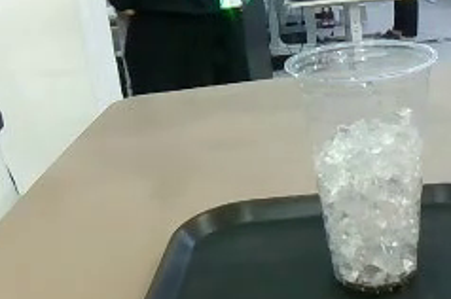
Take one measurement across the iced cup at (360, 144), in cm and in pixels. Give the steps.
Actual size: about 15.3 cm
Endpoints: (360, 44), (360, 292)
Size in the image = 292 - 44 = 248 px
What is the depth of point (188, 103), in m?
0.940
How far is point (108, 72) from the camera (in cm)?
202.1
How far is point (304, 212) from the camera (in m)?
0.541
